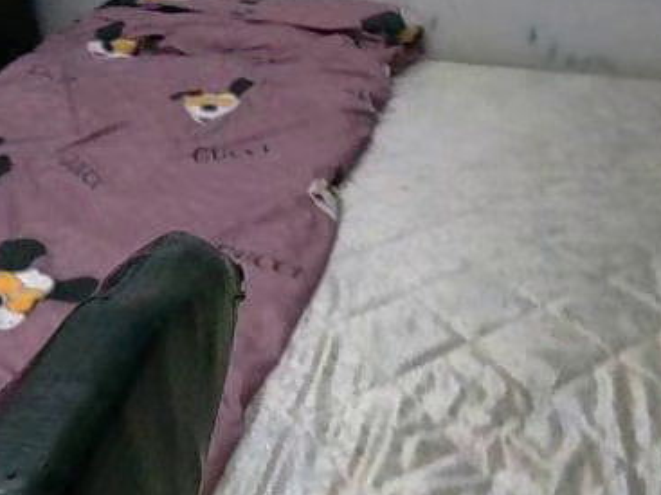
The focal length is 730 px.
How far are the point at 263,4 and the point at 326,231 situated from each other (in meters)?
0.66

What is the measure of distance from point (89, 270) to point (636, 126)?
2.668 feet

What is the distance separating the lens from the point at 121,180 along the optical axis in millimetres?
949

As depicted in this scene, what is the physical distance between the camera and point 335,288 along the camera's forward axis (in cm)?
78.2

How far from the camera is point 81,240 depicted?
84.5 centimetres

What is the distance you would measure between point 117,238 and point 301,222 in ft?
0.65

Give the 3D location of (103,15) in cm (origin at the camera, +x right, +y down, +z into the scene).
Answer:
(-40.2, -41.7, 138.3)

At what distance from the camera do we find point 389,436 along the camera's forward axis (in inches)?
24.07

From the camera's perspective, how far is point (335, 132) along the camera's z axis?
1027 millimetres

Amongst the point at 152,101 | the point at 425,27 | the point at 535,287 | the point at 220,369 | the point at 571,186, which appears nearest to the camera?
the point at 220,369

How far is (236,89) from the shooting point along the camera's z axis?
1.15m

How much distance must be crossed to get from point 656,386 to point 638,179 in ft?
1.34

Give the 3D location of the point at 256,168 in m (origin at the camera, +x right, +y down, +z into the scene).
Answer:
(-0.091, -0.100, 0.954)

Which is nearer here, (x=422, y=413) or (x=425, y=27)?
(x=422, y=413)

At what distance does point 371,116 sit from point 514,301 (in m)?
0.46

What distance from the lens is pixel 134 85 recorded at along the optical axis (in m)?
1.18

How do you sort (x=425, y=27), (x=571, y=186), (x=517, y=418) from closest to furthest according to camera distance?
(x=517, y=418) → (x=571, y=186) → (x=425, y=27)

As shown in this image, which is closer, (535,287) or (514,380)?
(514,380)

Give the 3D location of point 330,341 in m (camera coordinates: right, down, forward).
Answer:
(0.001, 0.090, 0.713)

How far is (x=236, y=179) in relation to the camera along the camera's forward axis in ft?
3.07

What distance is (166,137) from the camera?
1036 mm

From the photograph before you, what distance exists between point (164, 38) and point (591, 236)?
2.679ft
